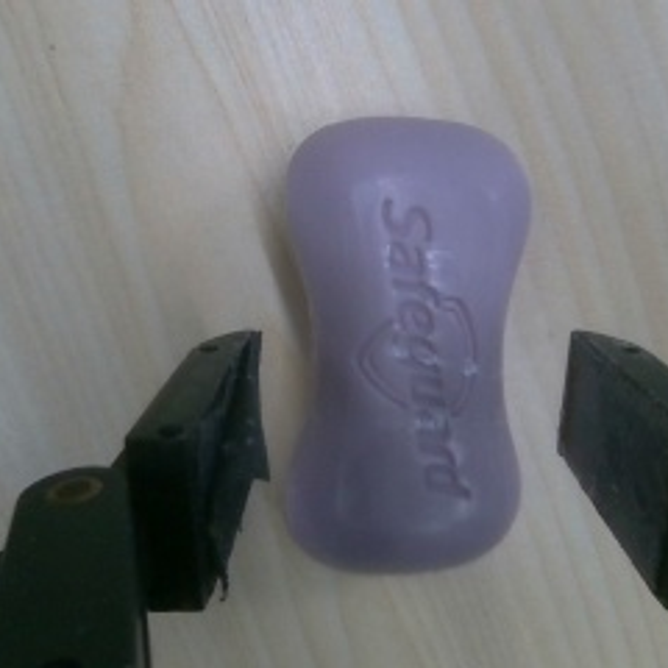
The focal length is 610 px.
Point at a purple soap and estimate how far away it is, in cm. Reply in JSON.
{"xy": [410, 201], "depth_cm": 10.8}
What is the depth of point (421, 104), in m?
0.138
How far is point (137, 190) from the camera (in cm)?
13.0
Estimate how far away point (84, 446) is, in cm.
13.5
